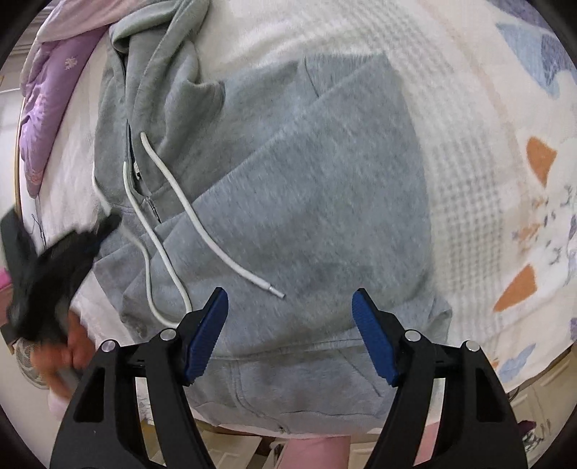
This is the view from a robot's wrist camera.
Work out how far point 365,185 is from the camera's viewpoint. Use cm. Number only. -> 12.3
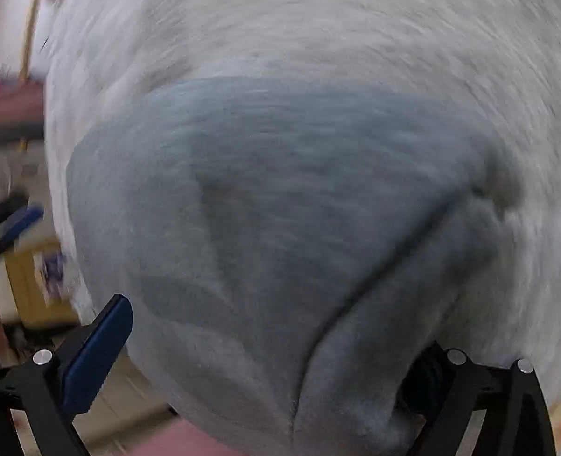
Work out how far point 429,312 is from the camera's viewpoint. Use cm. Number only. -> 8.4
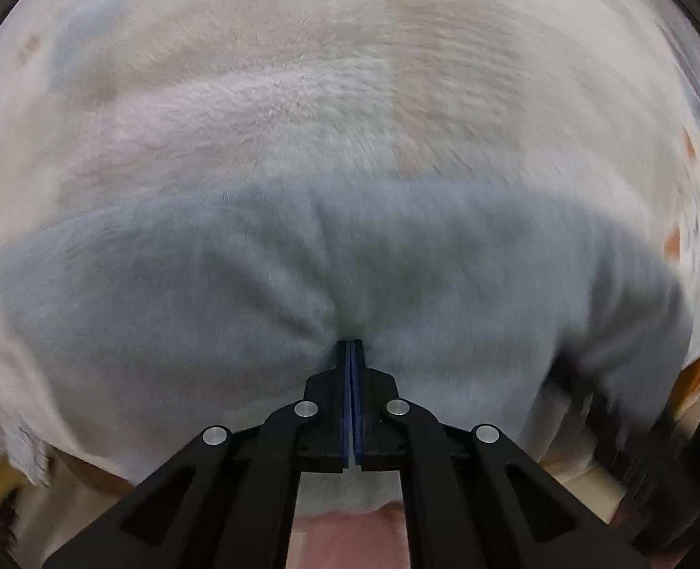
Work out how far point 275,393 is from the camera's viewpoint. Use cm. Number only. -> 11.6
